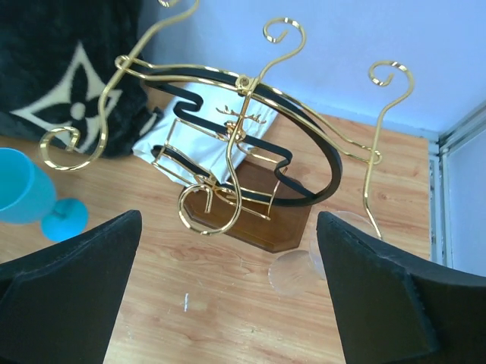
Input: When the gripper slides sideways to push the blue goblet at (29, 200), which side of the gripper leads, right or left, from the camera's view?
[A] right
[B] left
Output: B
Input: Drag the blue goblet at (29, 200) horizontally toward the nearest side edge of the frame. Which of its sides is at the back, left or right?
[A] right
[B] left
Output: A
